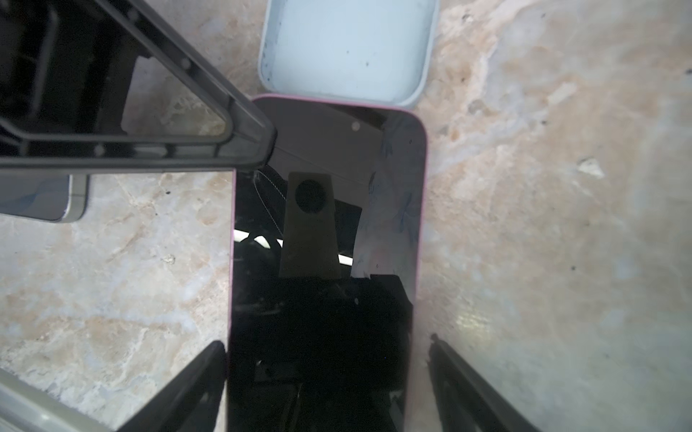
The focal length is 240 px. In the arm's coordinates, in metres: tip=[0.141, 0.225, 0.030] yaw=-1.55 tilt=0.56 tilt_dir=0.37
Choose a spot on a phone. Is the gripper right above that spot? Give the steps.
Phone: at (330, 314)
Going straight down, the gripper lands at: (326, 351)
Gap right in the image ≈ 0.001 m
Gap up in the image ≈ 0.014 m
Image right, in the arm's axes = (cos(yaw), sin(yaw)) = (cos(-1.55), sin(-1.55)) = (0.021, -1.000)
Image up, in the arm's axes = (-sin(yaw), cos(yaw)) = (1.000, 0.021)
Move = gap right × image right + gap up × image up = 0.001 × (0.021, -1.000) + 0.014 × (1.000, 0.021) = (0.014, -0.001) m
Goal = tip + move = (0.141, 0.225) + (0.014, -0.001) = (0.155, 0.224) m
Distance to move = √(0.014² + (-0.001)²) = 0.014 m
Lined up (within 0.02 m)? 0.014 < 0.02, so yes
